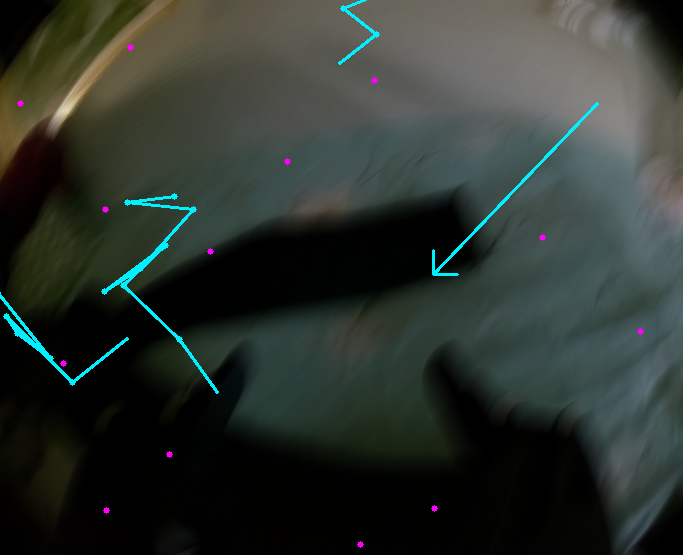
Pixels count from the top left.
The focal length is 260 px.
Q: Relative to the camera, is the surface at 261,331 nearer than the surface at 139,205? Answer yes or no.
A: yes
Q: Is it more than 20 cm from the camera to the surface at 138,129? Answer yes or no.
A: yes
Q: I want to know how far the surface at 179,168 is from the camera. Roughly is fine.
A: 36 cm
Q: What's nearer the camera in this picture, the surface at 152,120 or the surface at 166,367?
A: the surface at 166,367
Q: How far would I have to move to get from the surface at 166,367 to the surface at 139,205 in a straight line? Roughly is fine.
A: 36 cm
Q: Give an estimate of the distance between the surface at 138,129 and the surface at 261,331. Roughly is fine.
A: 43 cm
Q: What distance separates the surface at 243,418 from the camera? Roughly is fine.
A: 18 cm
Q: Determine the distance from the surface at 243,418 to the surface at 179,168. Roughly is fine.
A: 41 cm
